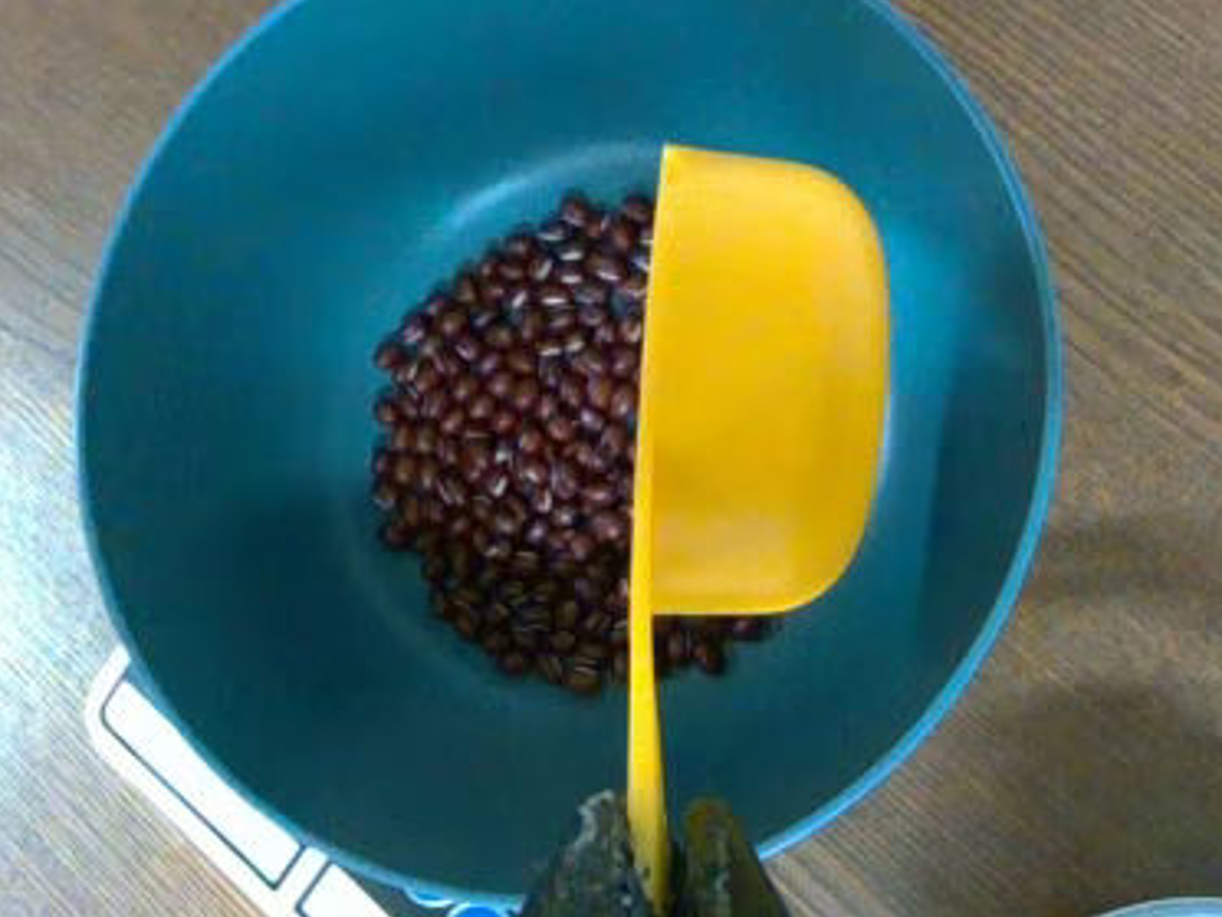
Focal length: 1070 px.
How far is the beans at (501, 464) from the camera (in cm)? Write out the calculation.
True size ≈ 9.7 cm
Endpoints: (490, 660), (516, 230)
Size in pixels = √((516 - 490)² + (660 - 230)²) = 431 px
Distance = focal length · true size / size in pixels = 1070 · 9.7 / 431 = 24.1 cm
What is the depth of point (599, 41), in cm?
21.1
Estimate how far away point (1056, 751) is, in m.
0.251
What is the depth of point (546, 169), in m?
0.241
